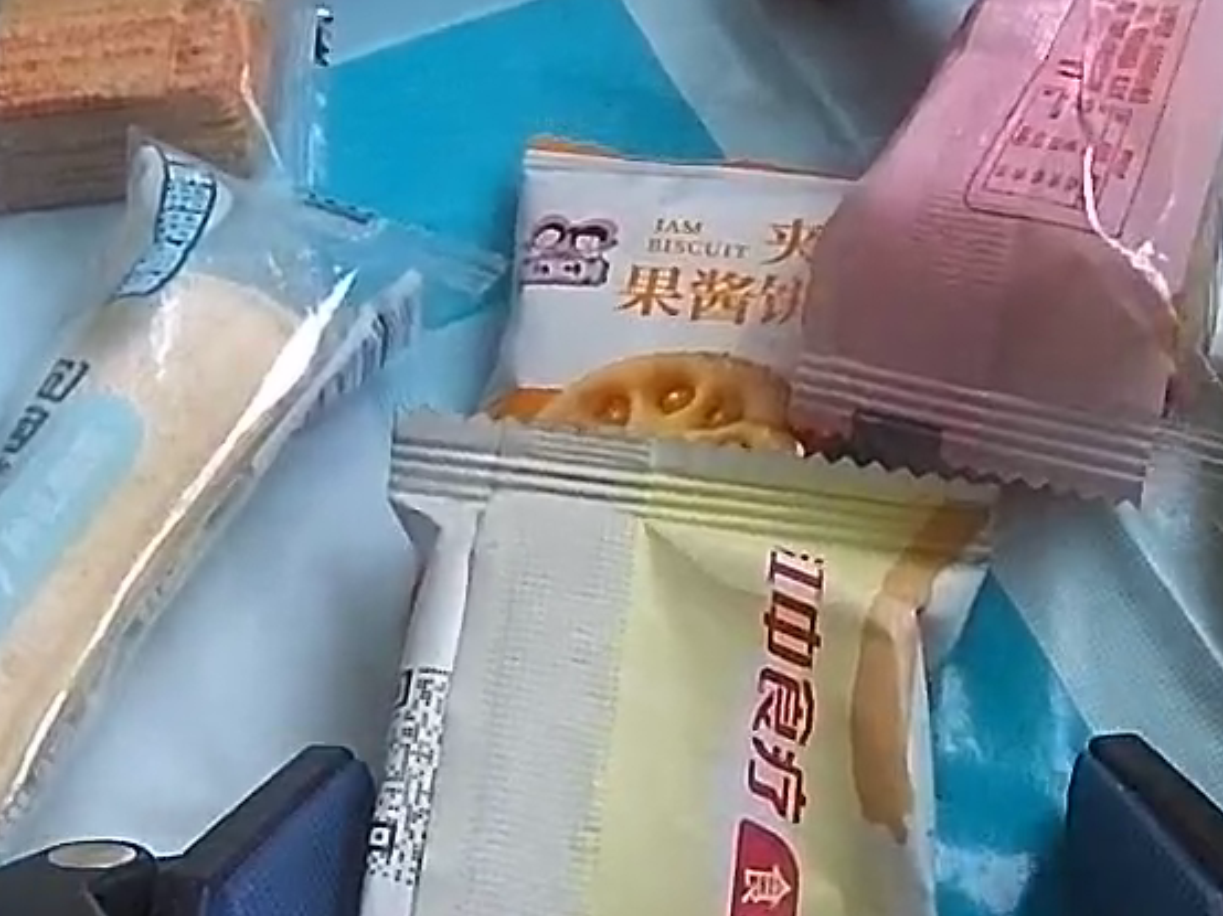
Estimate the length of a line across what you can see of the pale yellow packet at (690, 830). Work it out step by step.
Physical span ≈ 5.0 cm
Endpoints: (378, 800), (933, 854)
Apparent span = sqrt((933 - 378)^2 + (854 - 800)^2) = 558 px
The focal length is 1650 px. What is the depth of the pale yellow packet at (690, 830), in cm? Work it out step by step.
Depth = focal length * physical span / apparent span = 1650 * 5.0 / 558 = 14.8 cm
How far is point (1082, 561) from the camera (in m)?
0.181
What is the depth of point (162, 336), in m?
0.171
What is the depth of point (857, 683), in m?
0.148
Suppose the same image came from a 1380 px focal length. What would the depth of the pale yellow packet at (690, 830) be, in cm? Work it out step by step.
Depth = focal length * physical span / apparent span = 1380 * 5.0 / 558 = 12.4 cm
